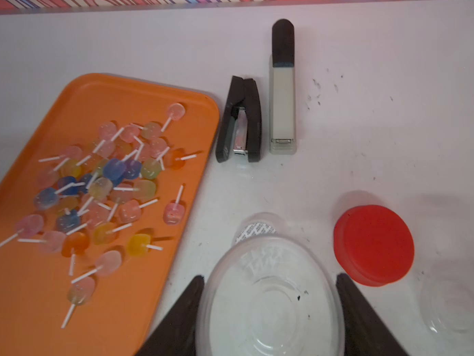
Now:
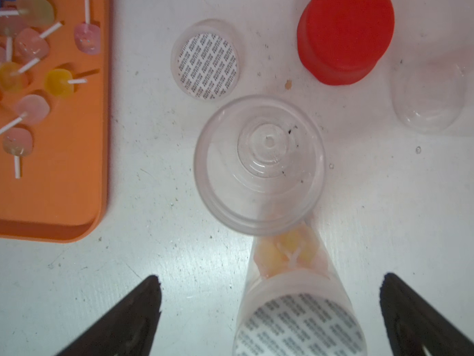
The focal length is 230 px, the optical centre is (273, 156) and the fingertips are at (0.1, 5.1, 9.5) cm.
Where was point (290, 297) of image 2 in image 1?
out of view
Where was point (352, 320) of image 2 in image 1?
out of view
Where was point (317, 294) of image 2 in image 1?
out of view
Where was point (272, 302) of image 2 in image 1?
out of view
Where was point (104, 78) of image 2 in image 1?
[174, 246]
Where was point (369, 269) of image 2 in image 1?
out of view
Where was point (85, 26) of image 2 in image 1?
[175, 205]
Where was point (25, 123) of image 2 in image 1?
[97, 274]
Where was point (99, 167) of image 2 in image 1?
[142, 331]
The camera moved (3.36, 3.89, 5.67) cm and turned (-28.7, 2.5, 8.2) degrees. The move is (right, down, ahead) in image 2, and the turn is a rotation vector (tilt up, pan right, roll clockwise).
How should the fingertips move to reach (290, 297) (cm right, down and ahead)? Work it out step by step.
Match in image 1: out of view, so can't triangulate
Depth by eye ≈ 8.9 cm
Right of the camera ≈ 0.7 cm
Down from the camera ≈ 5.1 cm
Offset = (right, down, depth) − fingertips = (0.7, 5.1, 8.9) − (0.1, 5.1, 9.5) = (0.6, 0.0, -0.6) cm
Between the fingers? yes
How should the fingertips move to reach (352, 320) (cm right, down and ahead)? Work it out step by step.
Match in image 1: out of view, so can't triangulate
Depth by eye ≈ 9.1 cm
Right of the camera ≈ 3.1 cm
Down from the camera ≈ 6.0 cm
Offset = (right, down, depth) − fingertips = (3.1, 6.0, 9.1) − (0.1, 5.1, 9.5) = (3.0, 0.9, -0.4) cm
Between the fingers? maybe
